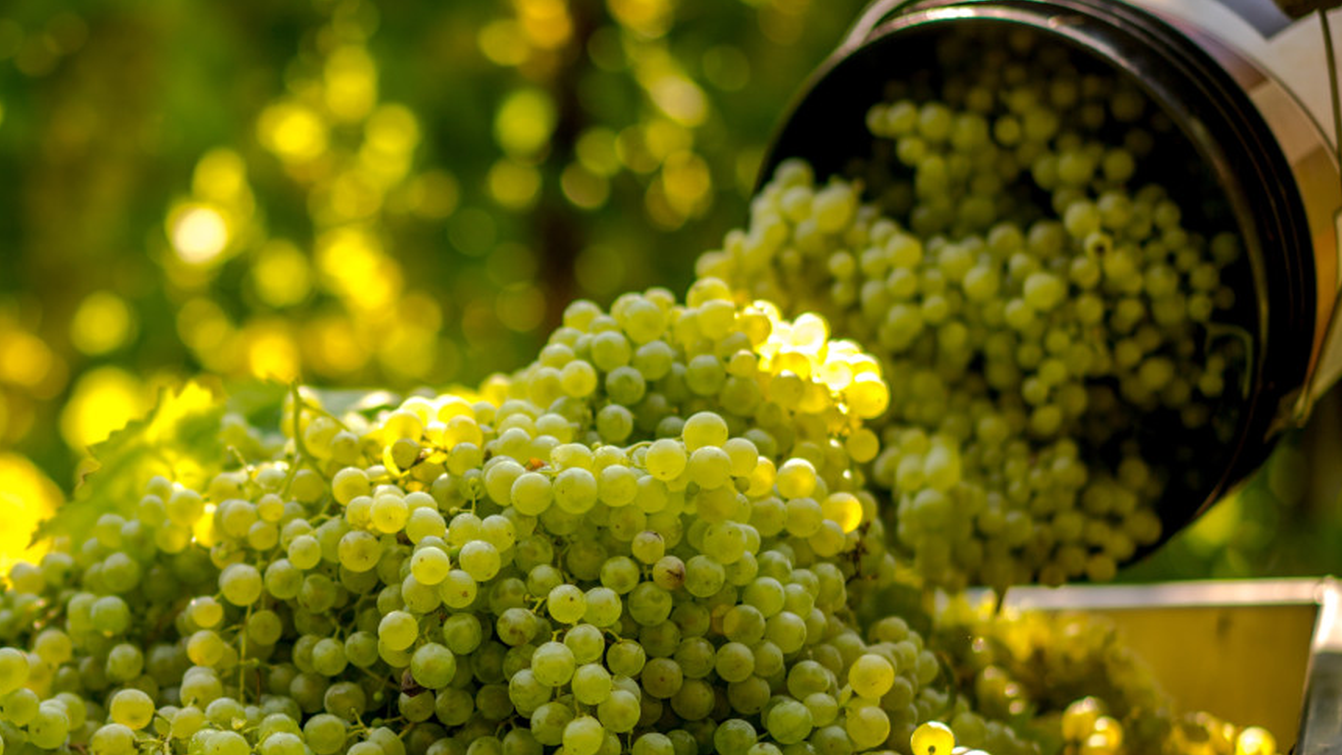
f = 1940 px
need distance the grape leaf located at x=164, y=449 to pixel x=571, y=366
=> 18.9 centimeters
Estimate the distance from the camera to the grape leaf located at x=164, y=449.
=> 80.3 centimeters
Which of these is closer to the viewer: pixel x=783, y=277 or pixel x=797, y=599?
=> Pixel x=797, y=599
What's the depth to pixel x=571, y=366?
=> 71.4 centimeters
